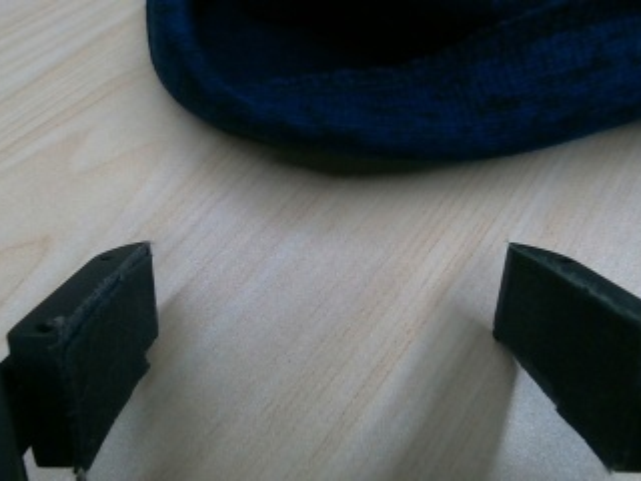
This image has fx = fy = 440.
the surface at (399, 71) camera range:
0.125 meters
measured distance the surface at (399, 71) to the surface at (603, 425):
0.097 meters
measured depth of the surface at (23, 305):
0.107 meters
the surface at (549, 343) observed depth:
0.082 meters
line length the surface at (329, 259) to the surface at (327, 463):
0.050 meters
the surface at (329, 455) depth (from camera):
0.098 meters
the surface at (327, 463) z-depth:
0.097 meters
